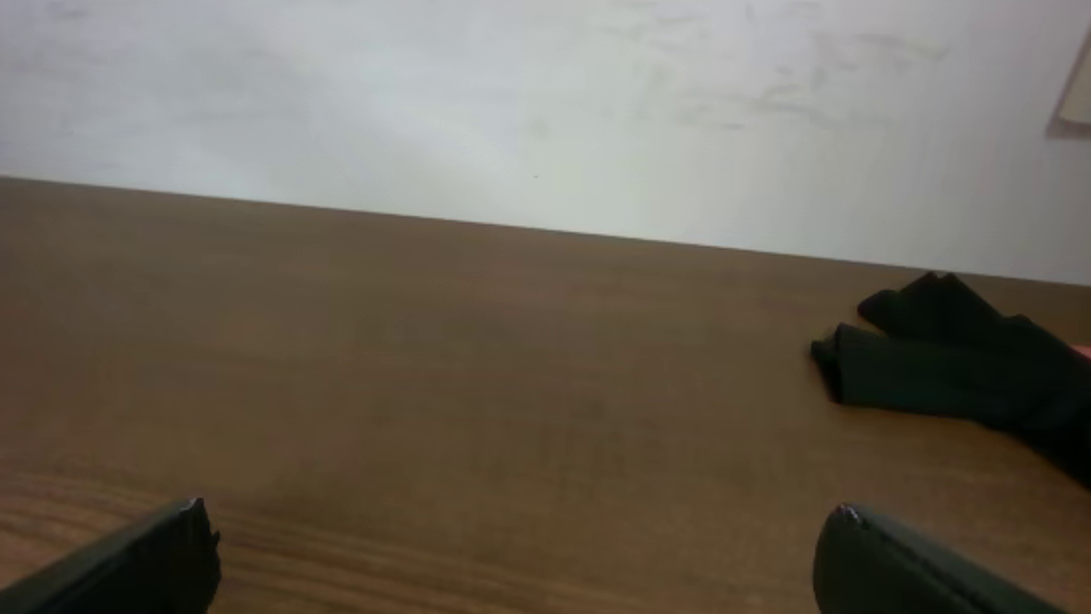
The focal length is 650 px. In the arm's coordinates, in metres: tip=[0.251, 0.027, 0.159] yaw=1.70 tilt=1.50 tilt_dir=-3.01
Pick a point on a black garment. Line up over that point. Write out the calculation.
Black garment: at (972, 371)
Where the gripper would land: below the picture
Offset right in the picture ≈ 0.292 m
Offset up in the picture ≈ 0.271 m
Picture right, in the arm's axes = (cos(yaw), sin(yaw)) = (cos(1.70), sin(1.70)) = (-0.129, 0.992)
Picture up, in the arm's axes = (-sin(yaw), cos(yaw)) = (-0.992, -0.129)
Move = offset right × picture right + offset up × picture up = 0.292 × (-0.129, 0.992) + 0.271 × (-0.992, -0.129) = (-0.306, 0.255) m
Target = tip + move = (0.251, 0.027) + (-0.306, 0.255) = (-0.055, 0.282) m
Length of the move = √((-0.306)² + 0.255²) = 0.398 m
Lined up before the move (within 0.02 m)? 0.398 ≥ 0.02, so no
